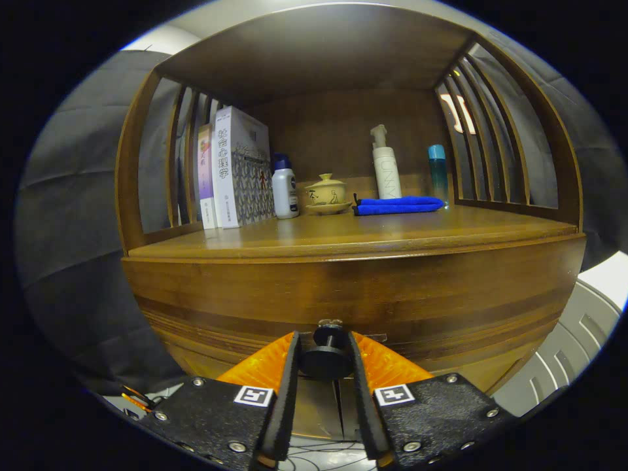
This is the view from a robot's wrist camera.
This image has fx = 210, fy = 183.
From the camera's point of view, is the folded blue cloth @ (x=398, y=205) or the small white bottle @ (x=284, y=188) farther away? the small white bottle
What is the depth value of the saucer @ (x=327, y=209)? 0.363 m
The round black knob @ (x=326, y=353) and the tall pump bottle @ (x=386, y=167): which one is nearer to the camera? the round black knob
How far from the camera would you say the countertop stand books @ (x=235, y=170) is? 0.315 m
